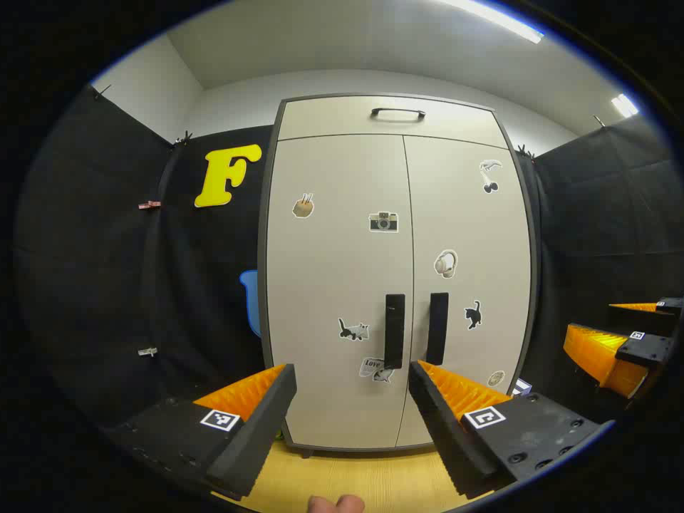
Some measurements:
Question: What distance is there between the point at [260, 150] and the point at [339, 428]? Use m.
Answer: 1.102 m.

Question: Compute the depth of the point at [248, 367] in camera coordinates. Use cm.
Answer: 79.0 cm.

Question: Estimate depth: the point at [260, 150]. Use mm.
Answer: 829 mm.

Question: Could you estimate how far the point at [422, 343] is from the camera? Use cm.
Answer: 36.2 cm.

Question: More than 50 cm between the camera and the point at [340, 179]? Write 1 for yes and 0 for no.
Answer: 0

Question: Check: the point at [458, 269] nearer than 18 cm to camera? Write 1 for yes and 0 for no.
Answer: 0

